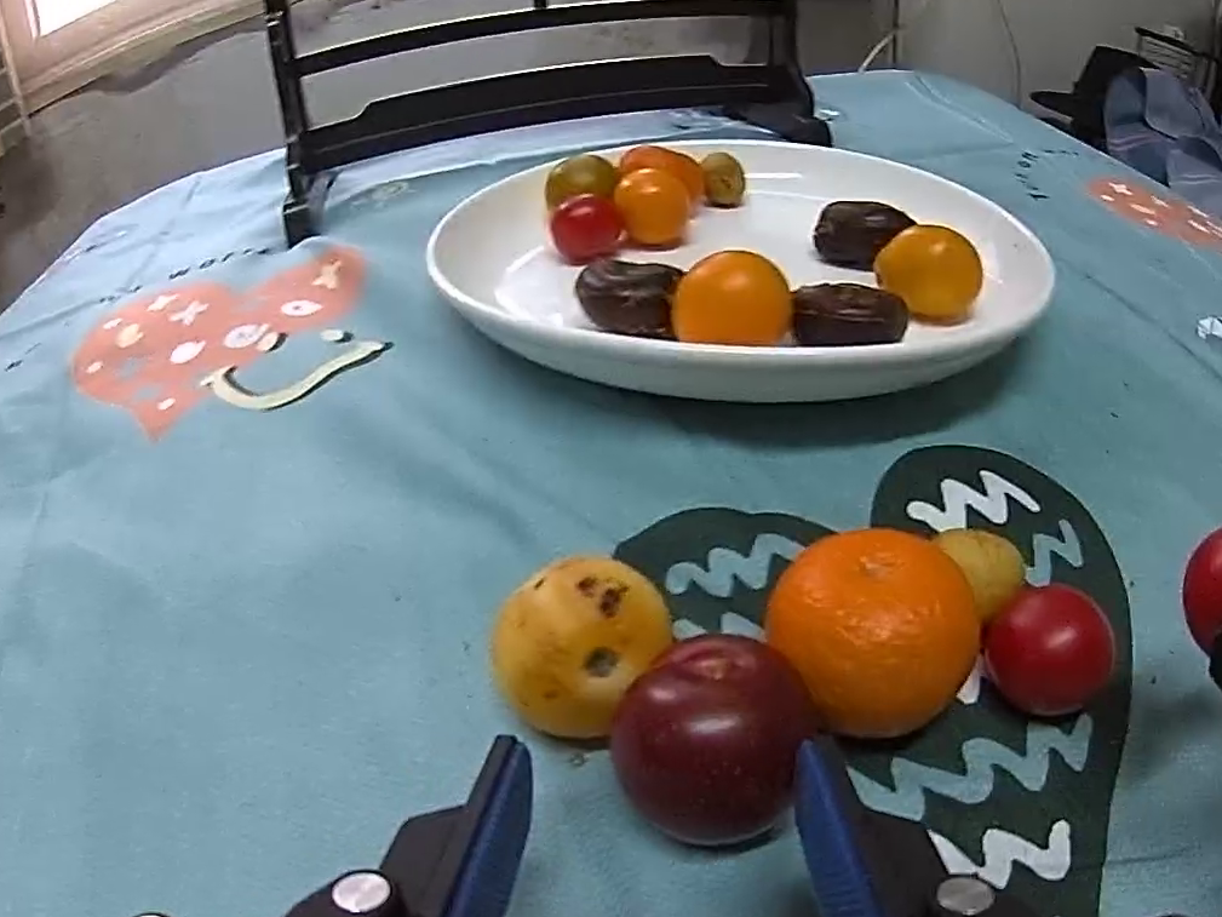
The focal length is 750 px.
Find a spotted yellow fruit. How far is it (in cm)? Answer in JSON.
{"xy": [578, 645], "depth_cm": 14.4}
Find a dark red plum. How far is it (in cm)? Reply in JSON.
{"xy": [712, 740], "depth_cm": 12.5}
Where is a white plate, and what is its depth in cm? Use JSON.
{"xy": [974, 347], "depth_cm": 20.2}
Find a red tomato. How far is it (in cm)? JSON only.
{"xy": [1050, 648], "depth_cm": 14.6}
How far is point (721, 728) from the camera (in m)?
0.12
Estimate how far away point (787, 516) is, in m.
0.20
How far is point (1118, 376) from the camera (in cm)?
25.5
